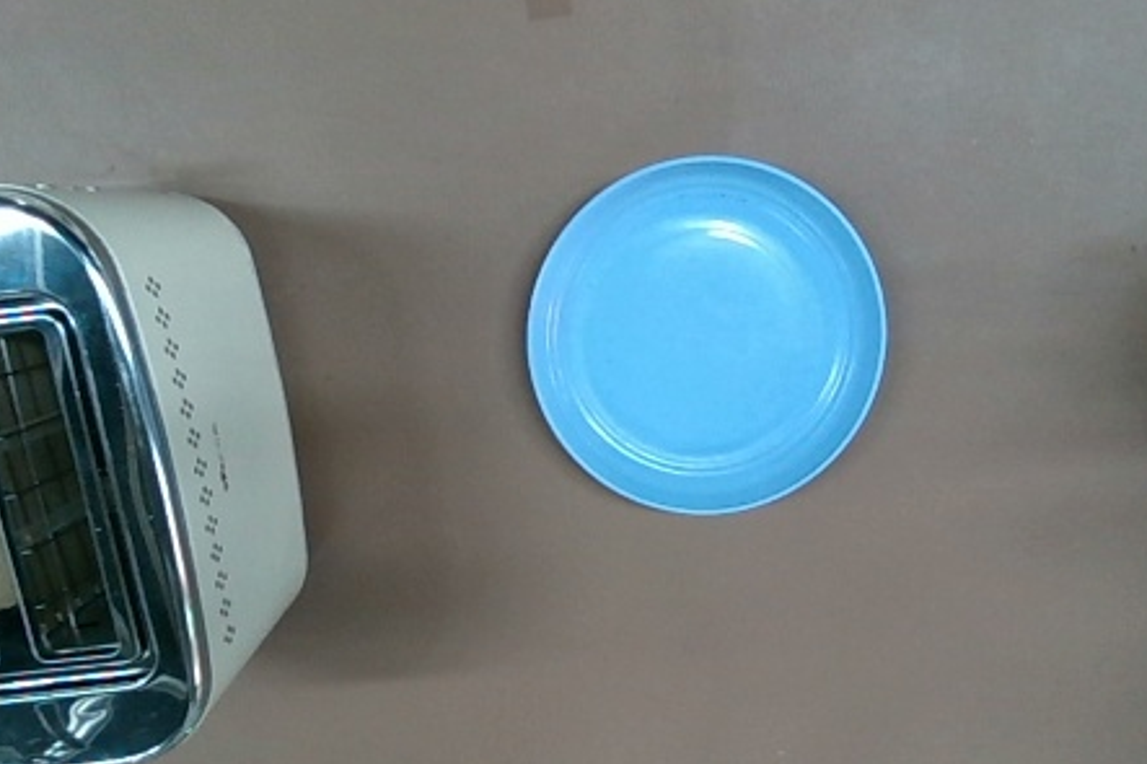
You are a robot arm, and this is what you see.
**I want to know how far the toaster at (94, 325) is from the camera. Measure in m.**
About 0.388 m.

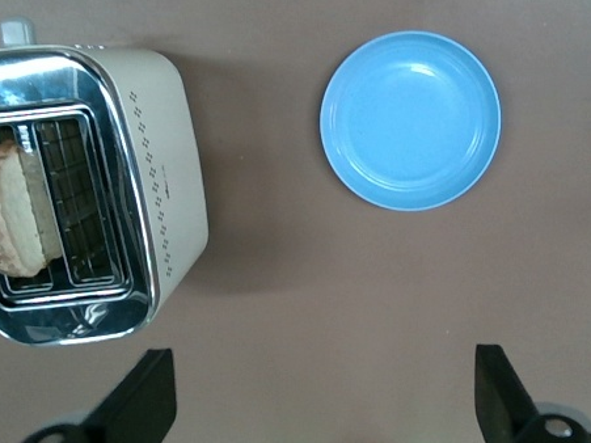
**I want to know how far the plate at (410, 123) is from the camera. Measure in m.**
About 0.573 m.

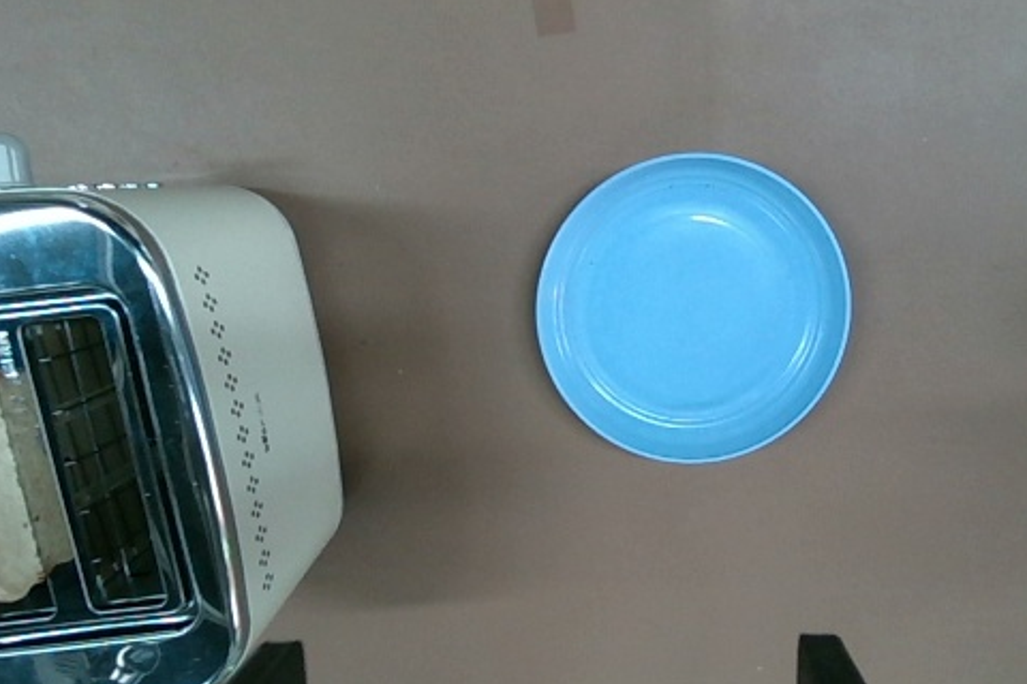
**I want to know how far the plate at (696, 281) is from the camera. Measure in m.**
About 0.535 m.

